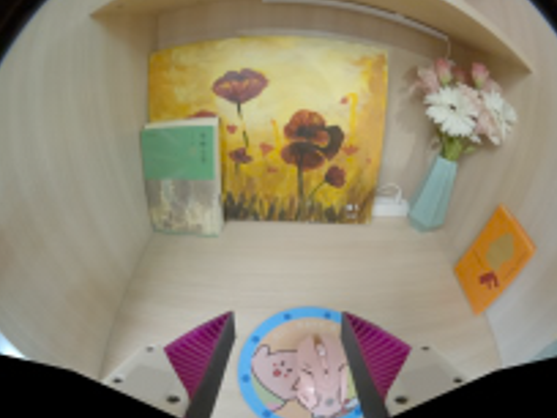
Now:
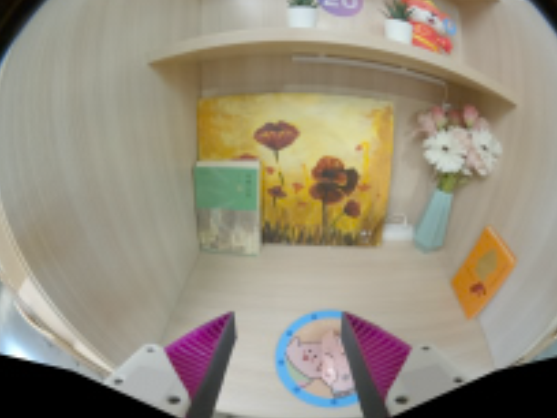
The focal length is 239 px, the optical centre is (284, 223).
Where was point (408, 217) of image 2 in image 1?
[402, 189]
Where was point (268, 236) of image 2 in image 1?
[231, 211]
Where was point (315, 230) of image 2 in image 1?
[289, 203]
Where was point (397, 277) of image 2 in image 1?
[391, 262]
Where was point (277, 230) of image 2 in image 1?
[241, 204]
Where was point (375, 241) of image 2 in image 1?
[363, 217]
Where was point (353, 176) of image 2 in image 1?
[337, 135]
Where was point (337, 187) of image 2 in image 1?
[316, 148]
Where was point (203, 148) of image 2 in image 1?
[153, 108]
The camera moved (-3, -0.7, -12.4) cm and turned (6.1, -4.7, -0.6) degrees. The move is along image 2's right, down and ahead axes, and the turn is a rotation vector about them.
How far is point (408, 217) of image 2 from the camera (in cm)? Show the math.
Match in image 1: (402, 189)
Lens distortion: too large to triangulate
Depth by eye ≈ 70.3 cm
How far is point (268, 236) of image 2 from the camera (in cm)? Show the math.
Match in image 1: (231, 211)
Lens distortion: small
Without the rotation = (231, 211) rotated by (-6.1, 4.7, 0.6) degrees = (251, 236)
Parallax in x = 251 − 268 = -17 px
Pixels from centre = 251 − 284 = -33 px
Depth = (focal length × move right − pixels from centre × move ahead) / parallax = (239 × (-3) − (-33) × (-12.4)) / (-17) = (-717 − 409.2) / (-17) = -1126.2 / (-17) = 66.2 cm
